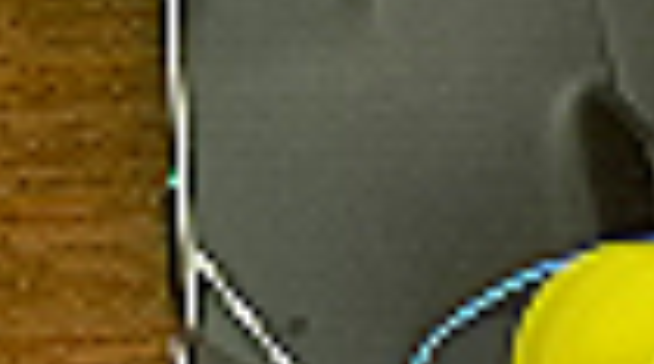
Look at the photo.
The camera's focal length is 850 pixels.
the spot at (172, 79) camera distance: 42.8 centimeters
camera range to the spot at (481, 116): 43.3 centimeters
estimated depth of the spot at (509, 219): 42.4 centimeters
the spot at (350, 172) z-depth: 42.6 centimeters
